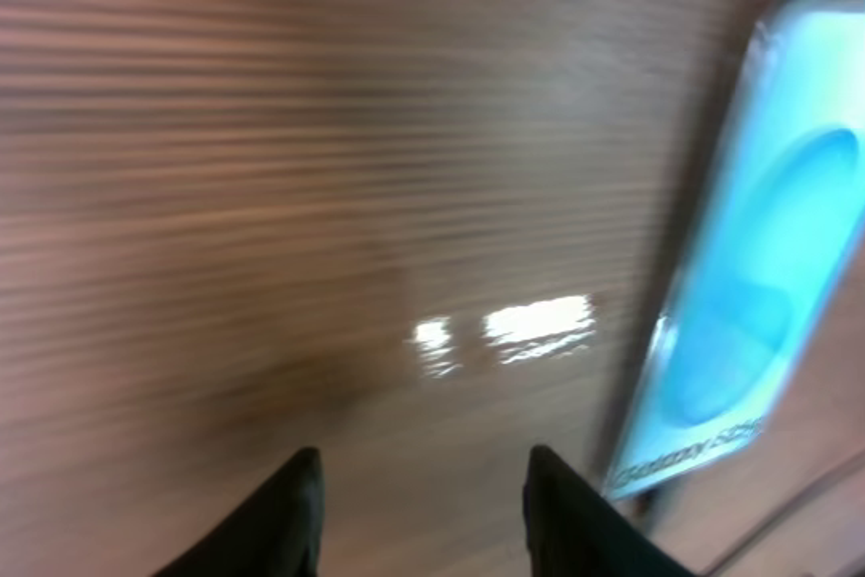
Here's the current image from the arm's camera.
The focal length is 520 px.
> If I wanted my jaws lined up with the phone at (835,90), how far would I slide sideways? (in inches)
Right 3.8in.
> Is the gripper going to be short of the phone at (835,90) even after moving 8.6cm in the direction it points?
No.
